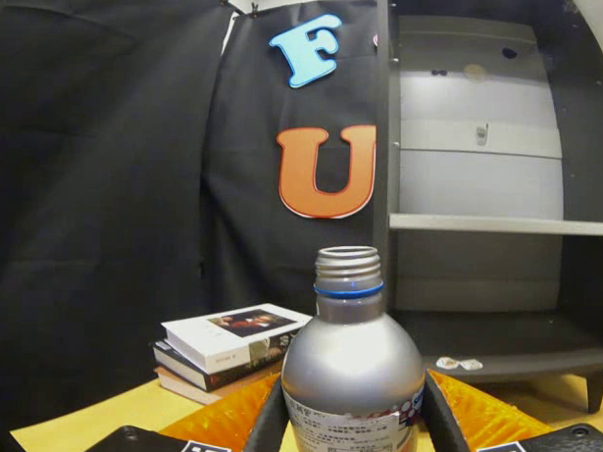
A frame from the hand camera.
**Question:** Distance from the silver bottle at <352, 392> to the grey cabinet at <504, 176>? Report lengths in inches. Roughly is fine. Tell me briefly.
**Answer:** 23 inches or so.

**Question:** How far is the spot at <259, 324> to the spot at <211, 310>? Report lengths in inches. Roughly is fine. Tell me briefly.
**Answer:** roughly 18 inches

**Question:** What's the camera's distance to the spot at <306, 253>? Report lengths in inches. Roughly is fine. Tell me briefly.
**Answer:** About 32 inches.

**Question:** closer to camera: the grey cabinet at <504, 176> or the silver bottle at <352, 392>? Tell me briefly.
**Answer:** The silver bottle is closer.

